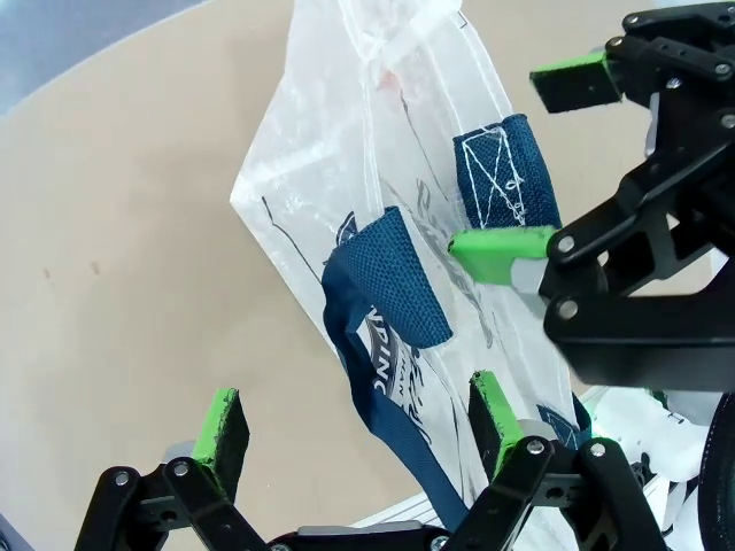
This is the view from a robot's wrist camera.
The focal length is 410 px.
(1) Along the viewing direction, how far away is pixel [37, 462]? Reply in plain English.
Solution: Seen from the camera, pixel [37, 462] lies at a depth of 34.0 cm.
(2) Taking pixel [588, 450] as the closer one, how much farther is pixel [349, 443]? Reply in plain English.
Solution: Depth-wise, pixel [349, 443] exceeds pixel [588, 450] by 34.9 cm.
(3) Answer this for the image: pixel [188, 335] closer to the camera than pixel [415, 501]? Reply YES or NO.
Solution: YES
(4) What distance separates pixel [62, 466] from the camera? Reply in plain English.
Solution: Looking through the camera, pixel [62, 466] is about 35.2 cm away.
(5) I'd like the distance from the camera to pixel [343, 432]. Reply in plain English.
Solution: Looking through the camera, pixel [343, 432] is about 43.8 cm away.
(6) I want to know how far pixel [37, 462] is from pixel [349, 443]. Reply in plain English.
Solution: Pixel [349, 443] lies at a distance from pixel [37, 462] of about 38.3 cm.
